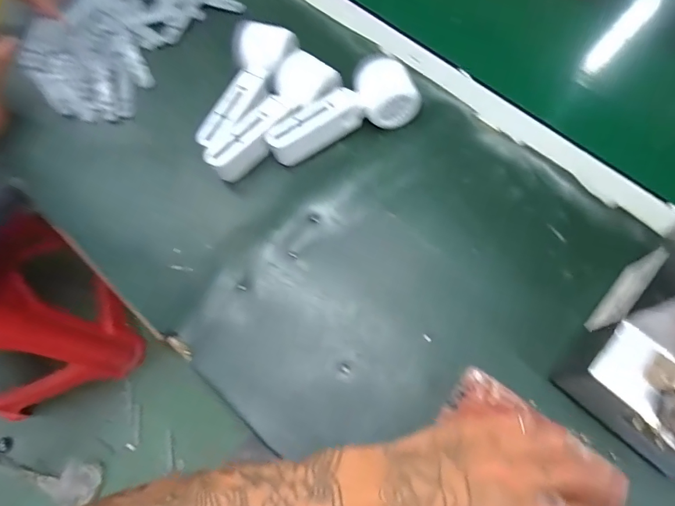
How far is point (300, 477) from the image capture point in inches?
11.92

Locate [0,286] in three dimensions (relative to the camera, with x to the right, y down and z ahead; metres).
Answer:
(-0.608, 0.061, 0.836)

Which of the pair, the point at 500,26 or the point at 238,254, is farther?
the point at 500,26

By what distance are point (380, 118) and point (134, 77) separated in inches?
12.15

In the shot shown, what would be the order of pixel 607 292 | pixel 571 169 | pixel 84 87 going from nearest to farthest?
pixel 607 292 → pixel 571 169 → pixel 84 87

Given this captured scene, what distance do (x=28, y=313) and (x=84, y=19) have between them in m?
0.620

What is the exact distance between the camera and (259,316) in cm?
42.6

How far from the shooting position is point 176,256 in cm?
46.3

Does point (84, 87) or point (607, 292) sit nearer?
point (607, 292)

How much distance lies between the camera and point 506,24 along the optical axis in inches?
41.62

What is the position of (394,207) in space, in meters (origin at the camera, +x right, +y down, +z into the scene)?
(0.061, -0.048, 0.444)

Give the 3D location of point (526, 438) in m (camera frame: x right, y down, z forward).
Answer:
(0.130, 0.127, 0.285)

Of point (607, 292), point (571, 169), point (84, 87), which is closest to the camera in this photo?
point (607, 292)

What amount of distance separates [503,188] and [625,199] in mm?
125

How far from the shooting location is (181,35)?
0.567 metres

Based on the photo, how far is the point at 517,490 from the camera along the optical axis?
259mm

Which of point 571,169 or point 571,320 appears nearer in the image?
point 571,320

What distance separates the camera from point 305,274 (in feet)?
1.444

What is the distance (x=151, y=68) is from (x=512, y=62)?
99.7 centimetres

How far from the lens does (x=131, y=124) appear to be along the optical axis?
0.528 meters

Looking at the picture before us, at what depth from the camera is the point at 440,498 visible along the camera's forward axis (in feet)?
0.880

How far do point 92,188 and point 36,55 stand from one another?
214 mm

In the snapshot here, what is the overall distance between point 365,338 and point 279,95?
28.0 centimetres
